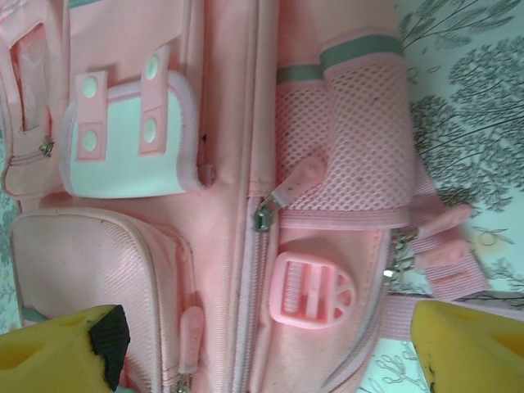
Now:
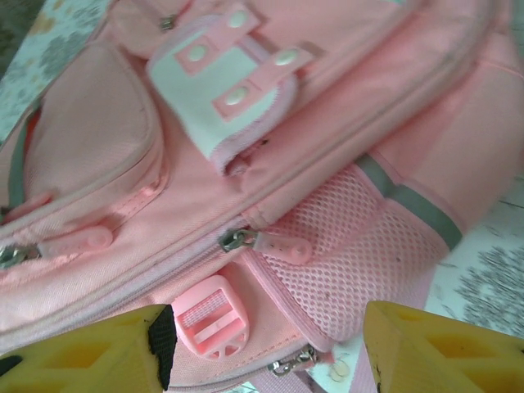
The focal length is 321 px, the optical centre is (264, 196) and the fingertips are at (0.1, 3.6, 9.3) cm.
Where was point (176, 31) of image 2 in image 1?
[57, 144]
